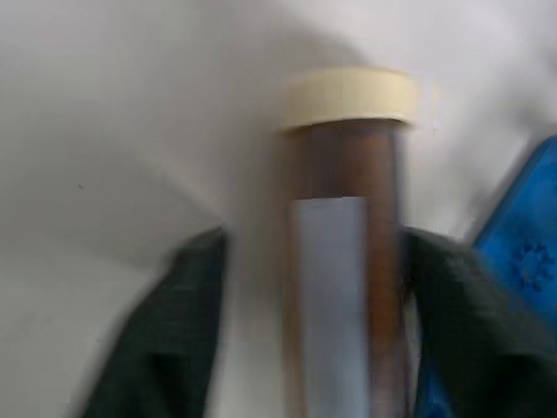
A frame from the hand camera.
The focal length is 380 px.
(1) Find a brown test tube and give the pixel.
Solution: <343, 253>
